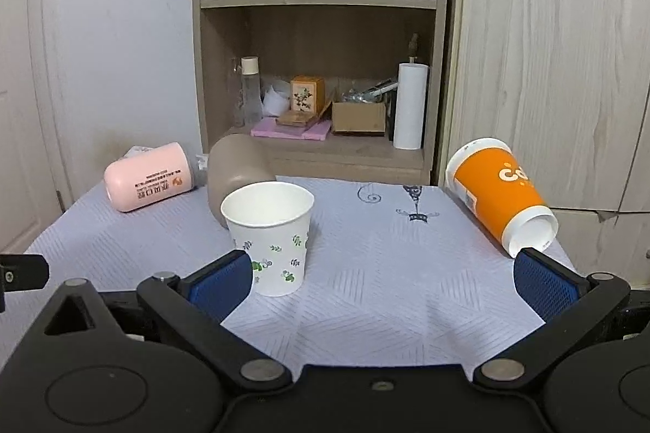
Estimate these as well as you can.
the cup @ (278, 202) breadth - 61 mm
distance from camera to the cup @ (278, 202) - 337 mm
